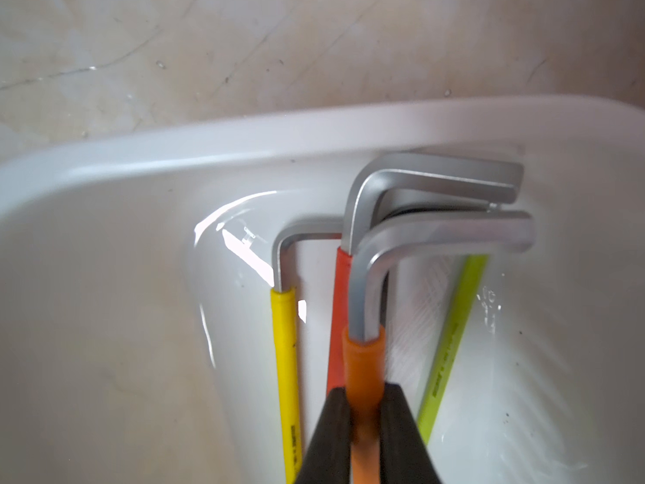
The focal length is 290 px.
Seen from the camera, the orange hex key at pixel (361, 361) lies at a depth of 75 millimetres.
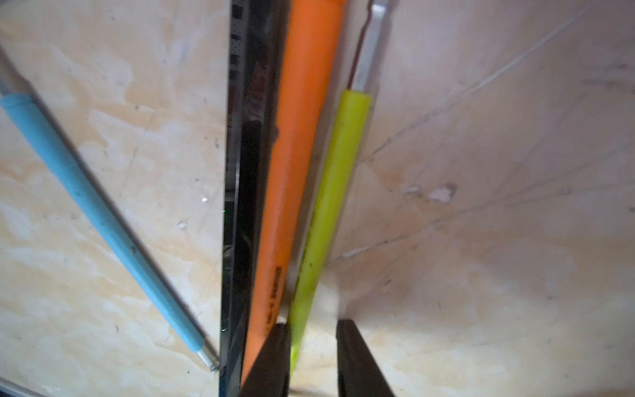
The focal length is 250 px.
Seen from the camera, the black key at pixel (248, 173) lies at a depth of 69 millimetres.
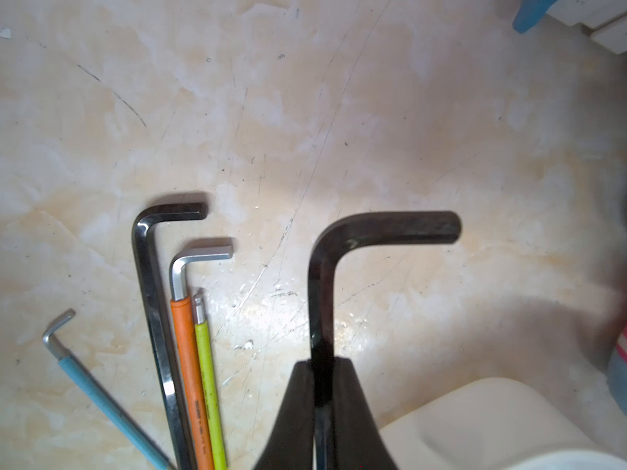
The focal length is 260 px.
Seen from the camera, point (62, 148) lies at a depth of 163 millimetres.
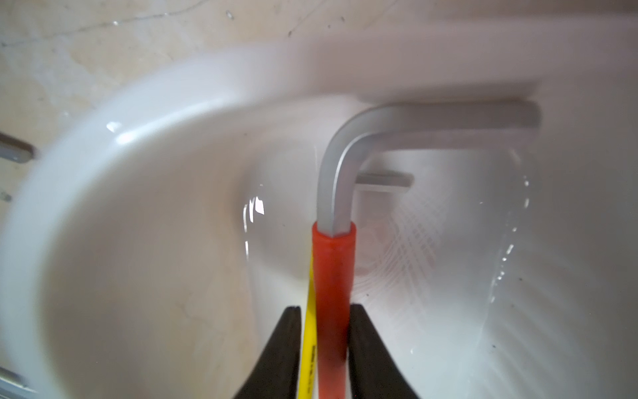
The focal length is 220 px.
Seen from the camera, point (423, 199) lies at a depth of 100 millimetres.
